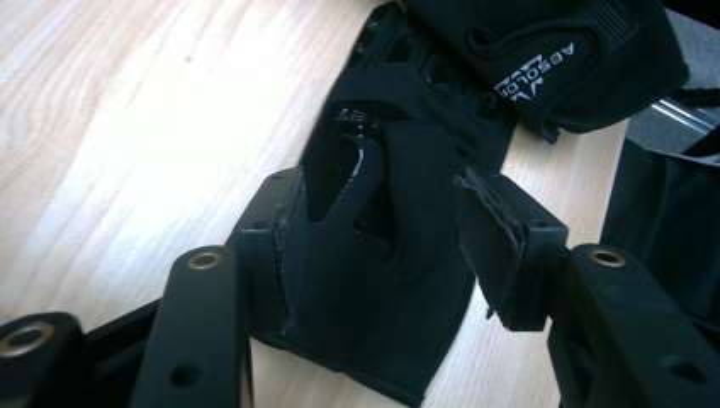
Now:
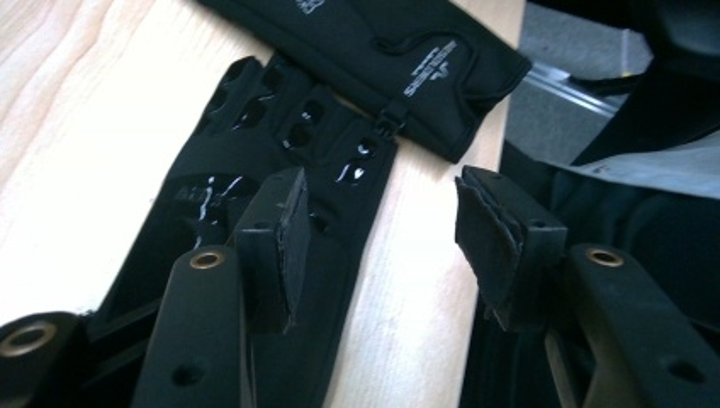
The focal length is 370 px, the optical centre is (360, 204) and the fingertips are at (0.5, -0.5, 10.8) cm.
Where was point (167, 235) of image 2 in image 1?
[333, 149]
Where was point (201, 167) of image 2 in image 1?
[358, 94]
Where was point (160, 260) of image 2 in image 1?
[332, 171]
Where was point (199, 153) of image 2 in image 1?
[355, 82]
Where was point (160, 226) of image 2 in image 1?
[325, 142]
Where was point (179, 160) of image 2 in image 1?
[336, 87]
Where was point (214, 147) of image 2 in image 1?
[368, 78]
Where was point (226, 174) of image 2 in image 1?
[381, 102]
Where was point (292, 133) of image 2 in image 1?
[434, 72]
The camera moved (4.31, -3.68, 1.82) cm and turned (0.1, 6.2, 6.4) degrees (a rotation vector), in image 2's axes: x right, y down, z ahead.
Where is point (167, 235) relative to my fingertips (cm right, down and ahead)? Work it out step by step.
Same point in image 1: (333, 149)
Lens distortion: small
With the camera's turn undone = (333, 149) rotated by (-0.1, -6.2, -6.4) degrees = (286, 155)
Parallax in x = 286 - 167 = 119 px
Pixels from centre = 286 - 360 = -74 px
Depth = (focal length * move right - pixels from centre * move ahead) / parallax = (370 * 4.31 - (-74) * 1.82) / 119 = (1594.7 - (-134.68)) / 119 = 1729.38 / 119 = 14.5 cm
Right of the camera = (x - centre x) * depth / focal length = (167 - 360) * 14.5 / 370 = -7.6 cm
Down from the camera = (y - centre y) * depth / focal length = (235 - 204) * 14.5 / 370 = 1.2 cm
Offset = (right, down, depth) - fingertips = (-7.6, 1.2, 14.5) - (0.5, -0.5, 10.8) = (-8.1, 1.7, 3.7) cm
Between the fingers? no
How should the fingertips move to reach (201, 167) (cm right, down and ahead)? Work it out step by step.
Same point in image 1: (358, 94)
Lens distortion: small
With the camera's turn undone = (358, 94) rotated by (-0.1, -6.2, -6.4) degrees = (306, 97)
Parallax in x = 306 - 201 = 105 px
Pixels from centre = 306 - 360 = -54 px
Depth = (focal length * move right - pixels from centre * move ahead) / parallax = (370 * 4.31 - (-54) * 1.82) / 105 = (1594.7 - (-98.28)) / 105 = 1692.98 / 105 = 16.1 cm
Right of the camera = (x - centre x) * depth / focal length = (201 - 360) * 16.1 / 370 = -6.9 cm
Down from the camera = (y - centre y) * depth / focal length = (167 - 204) * 16.1 / 370 = -1.6 cm
Offset = (right, down, depth) - fingertips = (-6.9, -1.6, 16.1) - (0.5, -0.5, 10.8) = (-7.4, -1.1, 5.3) cm
Between the fingers? no
